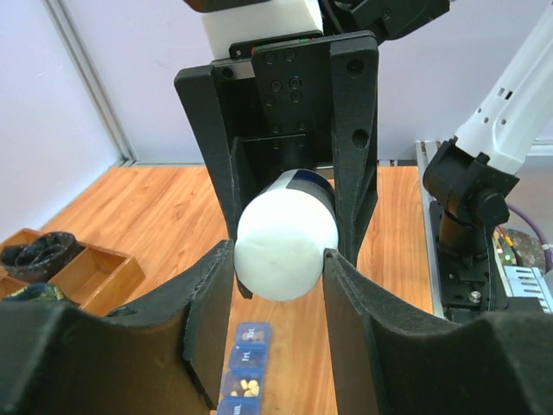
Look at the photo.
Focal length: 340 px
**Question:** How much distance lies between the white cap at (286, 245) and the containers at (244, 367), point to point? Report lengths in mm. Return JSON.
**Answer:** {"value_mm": 262}

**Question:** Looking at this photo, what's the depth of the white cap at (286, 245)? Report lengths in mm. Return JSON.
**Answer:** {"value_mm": 141}

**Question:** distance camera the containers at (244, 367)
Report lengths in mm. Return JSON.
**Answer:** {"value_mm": 351}

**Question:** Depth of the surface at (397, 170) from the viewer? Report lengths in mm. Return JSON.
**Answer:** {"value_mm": 633}

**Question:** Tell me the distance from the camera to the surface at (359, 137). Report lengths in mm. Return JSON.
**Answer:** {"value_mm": 166}

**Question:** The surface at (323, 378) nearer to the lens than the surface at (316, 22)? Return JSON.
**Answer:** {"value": false}

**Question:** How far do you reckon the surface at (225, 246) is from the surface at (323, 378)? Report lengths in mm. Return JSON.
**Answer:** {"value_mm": 277}

